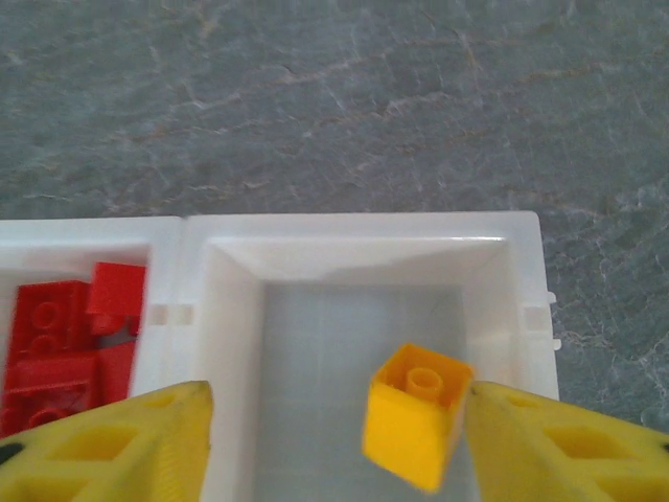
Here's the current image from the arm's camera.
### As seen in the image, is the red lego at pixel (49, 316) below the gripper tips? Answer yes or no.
No

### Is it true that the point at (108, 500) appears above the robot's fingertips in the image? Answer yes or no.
No

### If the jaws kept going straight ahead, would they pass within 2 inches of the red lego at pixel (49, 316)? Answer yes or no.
No

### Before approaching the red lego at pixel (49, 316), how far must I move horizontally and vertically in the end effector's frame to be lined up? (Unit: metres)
Left: 0.141 metres; down: 0.044 metres

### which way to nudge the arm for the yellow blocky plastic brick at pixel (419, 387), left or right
Right

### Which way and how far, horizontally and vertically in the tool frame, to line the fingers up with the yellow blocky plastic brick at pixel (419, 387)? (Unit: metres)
Right: 0.029 metres; down: 0.039 metres

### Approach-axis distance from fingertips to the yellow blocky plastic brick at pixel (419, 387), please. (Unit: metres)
0.043 metres

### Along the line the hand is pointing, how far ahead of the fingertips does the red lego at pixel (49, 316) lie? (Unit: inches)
3.7 inches

